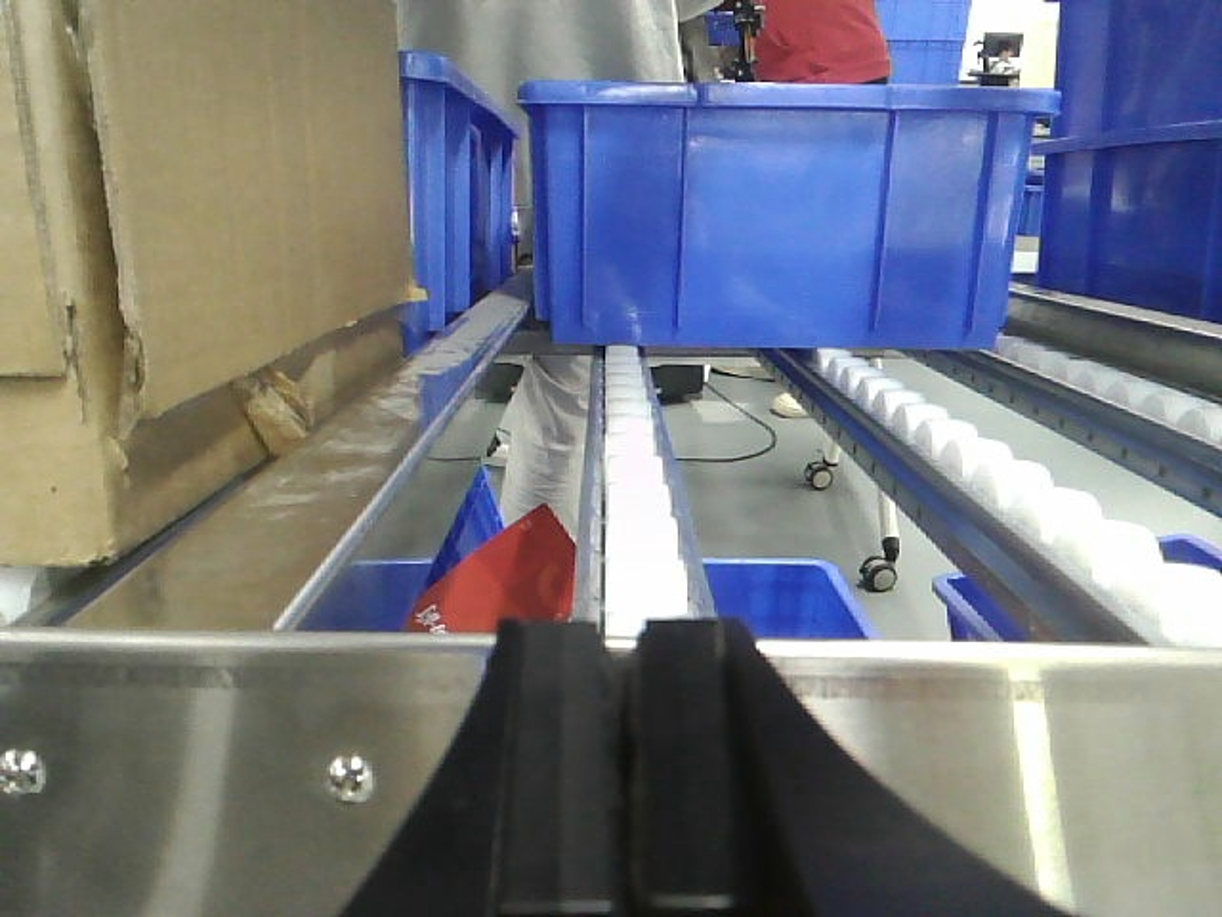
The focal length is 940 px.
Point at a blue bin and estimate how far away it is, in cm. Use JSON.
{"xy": [785, 211], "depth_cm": 64.0}
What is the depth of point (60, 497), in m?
0.236
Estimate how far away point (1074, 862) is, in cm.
15.9
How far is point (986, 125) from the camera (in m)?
0.621
